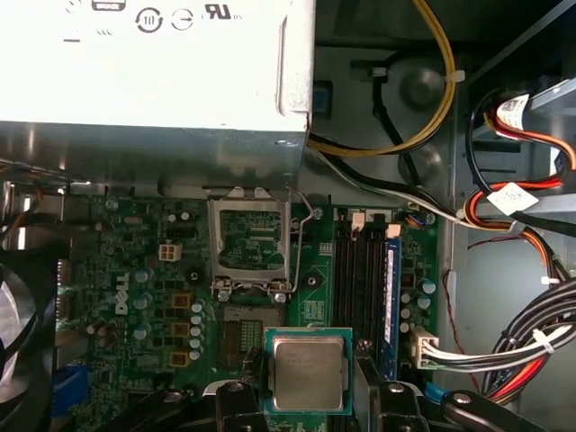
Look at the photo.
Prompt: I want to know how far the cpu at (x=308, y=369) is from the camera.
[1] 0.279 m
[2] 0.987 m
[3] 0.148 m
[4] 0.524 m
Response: 3

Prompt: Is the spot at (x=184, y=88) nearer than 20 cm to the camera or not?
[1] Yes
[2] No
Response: 1

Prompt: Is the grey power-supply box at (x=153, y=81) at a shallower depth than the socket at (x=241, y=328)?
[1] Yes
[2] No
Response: 1

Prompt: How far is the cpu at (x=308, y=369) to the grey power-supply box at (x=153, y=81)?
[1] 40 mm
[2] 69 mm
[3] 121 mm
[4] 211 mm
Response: 3

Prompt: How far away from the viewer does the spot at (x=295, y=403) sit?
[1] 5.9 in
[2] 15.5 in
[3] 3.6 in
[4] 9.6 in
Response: 1

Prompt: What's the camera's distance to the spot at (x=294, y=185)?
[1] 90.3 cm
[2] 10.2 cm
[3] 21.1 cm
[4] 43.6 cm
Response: 3

